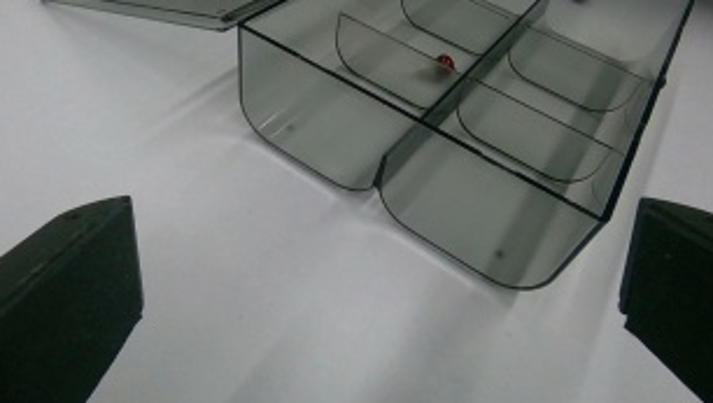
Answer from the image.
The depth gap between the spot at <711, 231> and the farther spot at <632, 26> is 18.9cm.
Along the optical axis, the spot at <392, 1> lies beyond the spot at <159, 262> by 9.4cm.
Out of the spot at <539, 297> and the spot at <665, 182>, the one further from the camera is the spot at <665, 182>.
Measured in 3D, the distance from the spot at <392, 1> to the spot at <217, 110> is 10.7cm.
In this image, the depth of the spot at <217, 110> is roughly 19.9cm.
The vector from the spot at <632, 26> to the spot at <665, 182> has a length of 9.0cm.
